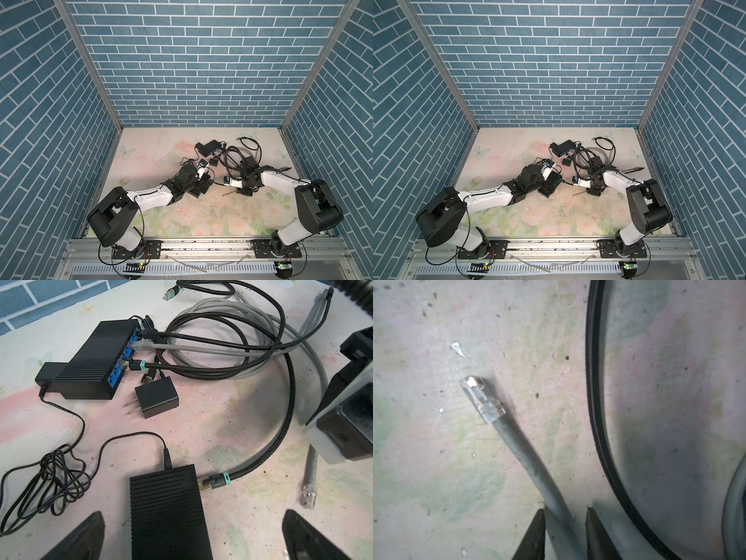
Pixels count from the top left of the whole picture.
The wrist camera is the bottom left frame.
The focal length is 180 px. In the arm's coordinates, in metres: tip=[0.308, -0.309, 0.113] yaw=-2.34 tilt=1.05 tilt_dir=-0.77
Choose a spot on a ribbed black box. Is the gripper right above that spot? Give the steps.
Ribbed black box: at (167, 511)
Going straight down, the gripper lands at: (189, 528)
Gap right in the image ≈ -0.021 m
Gap up in the image ≈ 0.013 m
Image right, in the arm's axes = (cos(yaw), sin(yaw)) = (cos(-2.34), sin(-2.34)) = (-0.696, -0.718)
Image up, in the arm's axes = (-sin(yaw), cos(yaw)) = (0.718, -0.696)
Move = gap right × image right + gap up × image up = -0.021 × (-0.696, -0.718) + 0.013 × (0.718, -0.696) = (0.024, 0.006) m
Goal = tip + move = (0.308, -0.309) + (0.024, 0.006) = (0.332, -0.303) m
Length of the move = √(0.024² + 0.006²) = 0.025 m
Lined up (within 0.02 m)? 0.025 ≥ 0.02, so no
